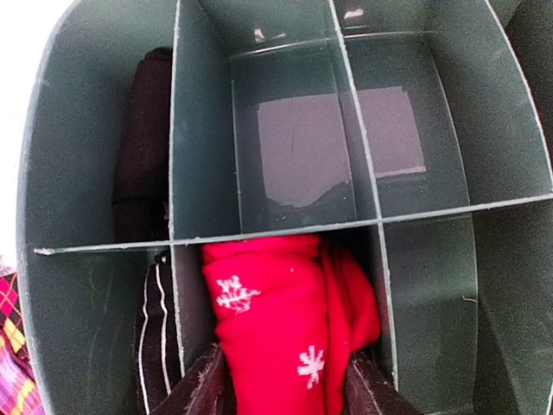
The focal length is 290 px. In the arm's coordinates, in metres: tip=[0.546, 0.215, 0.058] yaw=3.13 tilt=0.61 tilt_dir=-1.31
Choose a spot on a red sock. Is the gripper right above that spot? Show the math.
Red sock: at (271, 328)
Going straight down, the gripper lands at: (281, 356)
Offset right in the picture ~ 0.000 m
Offset up in the picture ~ 0.015 m
Picture right, in the arm's axes = (cos(yaw), sin(yaw)) = (cos(3.13), sin(3.13)) = (-1.000, 0.012)
Picture up, in the arm's axes = (-sin(yaw), cos(yaw)) = (-0.012, -1.000)
Move = offset right * picture right + offset up * picture up = 0.000 * (-1.000, 0.012) + 0.015 * (-0.012, -1.000) = (0.000, -0.015) m
Target = tip + move = (0.546, 0.215) + (0.000, -0.015) = (0.546, 0.200) m
Length of the move = sqrt(0.000**2 + (-0.015)**2) = 0.015 m
Lined up (within 0.02 m)? 0.015 < 0.02, so yes
